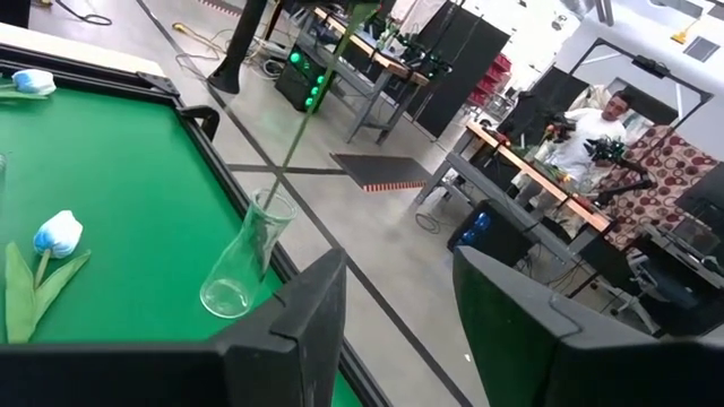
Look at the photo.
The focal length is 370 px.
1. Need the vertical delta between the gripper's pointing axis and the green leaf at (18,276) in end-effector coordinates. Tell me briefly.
Should be 11.2 centimetres down.
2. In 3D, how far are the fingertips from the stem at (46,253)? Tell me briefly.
It's 38.0 centimetres.
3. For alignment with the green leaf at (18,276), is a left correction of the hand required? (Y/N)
Y.
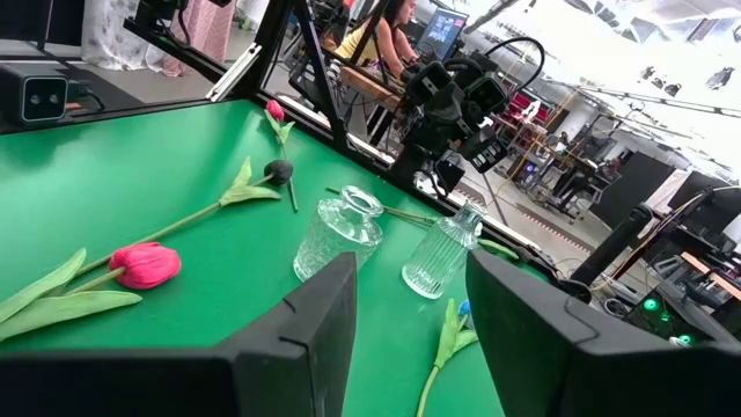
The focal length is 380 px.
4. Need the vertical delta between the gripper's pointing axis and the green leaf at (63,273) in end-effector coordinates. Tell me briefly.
Should be 7.3 centimetres down.
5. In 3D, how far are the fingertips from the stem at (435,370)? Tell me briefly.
It's 29.2 centimetres.
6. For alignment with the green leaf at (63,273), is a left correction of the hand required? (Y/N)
Y.
